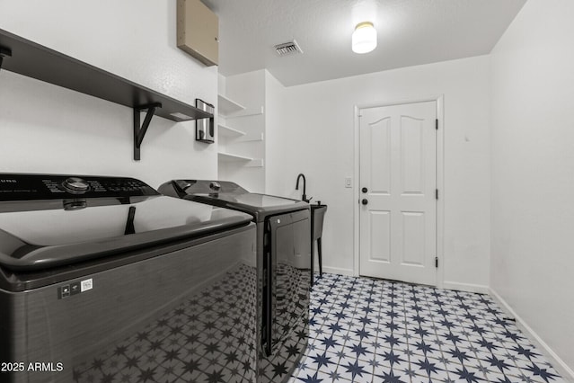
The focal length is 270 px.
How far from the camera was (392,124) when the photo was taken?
10.2ft

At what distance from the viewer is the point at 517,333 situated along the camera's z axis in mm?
2010

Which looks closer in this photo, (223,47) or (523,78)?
(523,78)

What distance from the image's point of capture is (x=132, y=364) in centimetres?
61

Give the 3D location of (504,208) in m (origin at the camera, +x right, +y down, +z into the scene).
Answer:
(1.92, 0.15, 2.41)

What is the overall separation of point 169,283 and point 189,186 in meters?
0.94

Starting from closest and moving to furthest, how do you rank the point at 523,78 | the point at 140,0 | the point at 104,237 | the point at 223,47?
the point at 104,237 → the point at 140,0 → the point at 523,78 → the point at 223,47

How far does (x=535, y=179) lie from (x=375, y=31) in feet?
5.23

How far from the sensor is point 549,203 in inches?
67.4

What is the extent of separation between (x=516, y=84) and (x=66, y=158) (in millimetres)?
3028

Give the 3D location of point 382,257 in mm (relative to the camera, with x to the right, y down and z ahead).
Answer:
(1105, 766, 3168)

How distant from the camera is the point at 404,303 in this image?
8.28 feet

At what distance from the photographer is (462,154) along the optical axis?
285 centimetres

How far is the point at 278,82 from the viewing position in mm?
3381

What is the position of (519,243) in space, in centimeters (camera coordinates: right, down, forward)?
(180, 40, 212)

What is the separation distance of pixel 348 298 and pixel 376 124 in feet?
6.39

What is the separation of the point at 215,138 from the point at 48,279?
168 cm

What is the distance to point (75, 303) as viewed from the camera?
51 cm

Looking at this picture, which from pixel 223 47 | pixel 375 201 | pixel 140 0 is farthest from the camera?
pixel 375 201

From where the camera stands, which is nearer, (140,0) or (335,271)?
(140,0)

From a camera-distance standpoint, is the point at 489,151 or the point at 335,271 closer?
the point at 489,151

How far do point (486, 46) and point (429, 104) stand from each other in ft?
2.19

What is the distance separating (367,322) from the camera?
2.16 m
